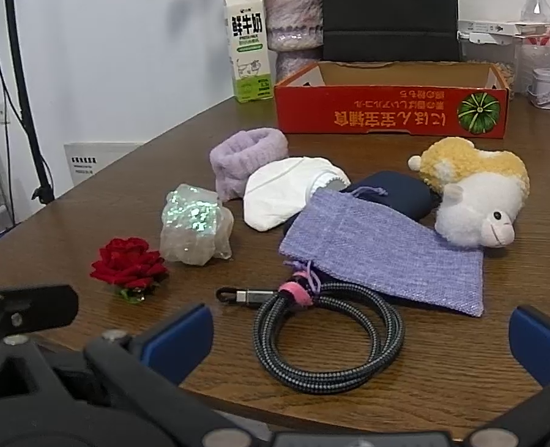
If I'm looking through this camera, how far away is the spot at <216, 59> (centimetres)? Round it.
106 cm
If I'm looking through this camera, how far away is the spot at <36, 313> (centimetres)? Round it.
17 cm
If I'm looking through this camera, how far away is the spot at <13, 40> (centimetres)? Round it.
83 cm
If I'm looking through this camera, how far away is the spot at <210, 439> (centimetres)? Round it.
6 cm
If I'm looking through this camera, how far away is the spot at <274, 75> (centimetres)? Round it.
92 cm
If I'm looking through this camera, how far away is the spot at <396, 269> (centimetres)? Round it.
31 cm
